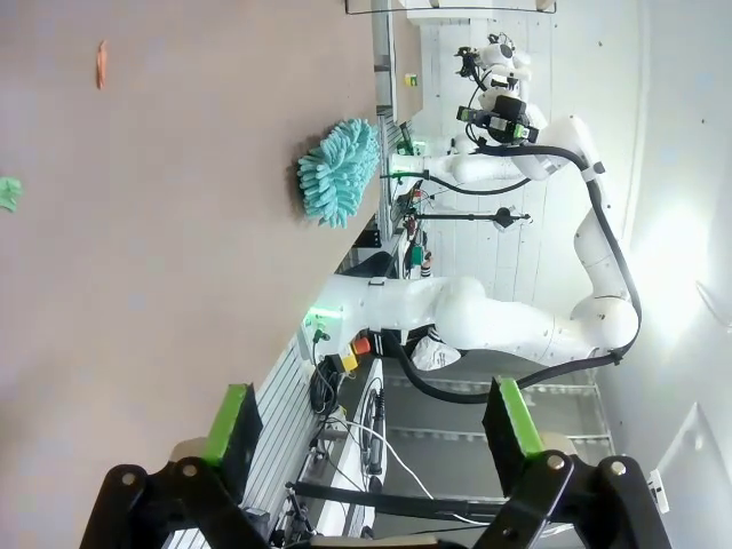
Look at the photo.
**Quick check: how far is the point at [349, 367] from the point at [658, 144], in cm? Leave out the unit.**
260.3

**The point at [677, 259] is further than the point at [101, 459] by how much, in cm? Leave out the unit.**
191.0

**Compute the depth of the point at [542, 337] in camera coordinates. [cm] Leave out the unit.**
80.7

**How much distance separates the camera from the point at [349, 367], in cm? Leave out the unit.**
106.3

